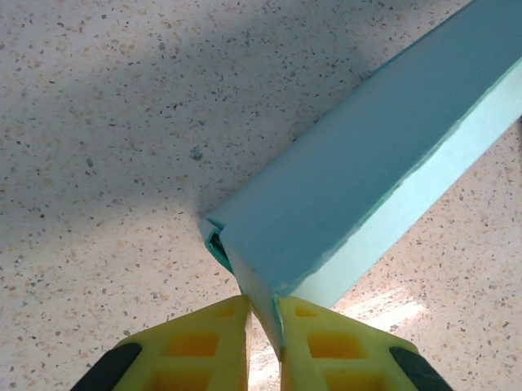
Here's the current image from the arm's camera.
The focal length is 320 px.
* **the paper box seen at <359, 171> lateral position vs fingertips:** Right by 3 cm.
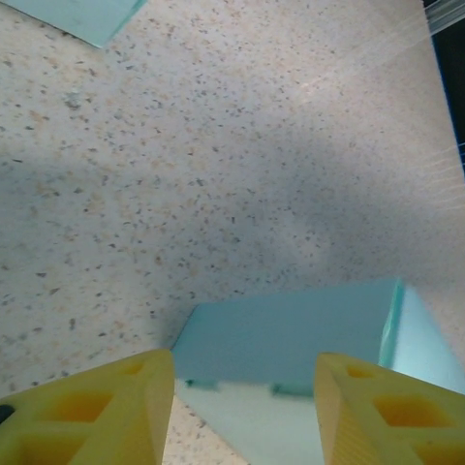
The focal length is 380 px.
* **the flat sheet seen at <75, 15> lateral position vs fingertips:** Left by 7 cm.
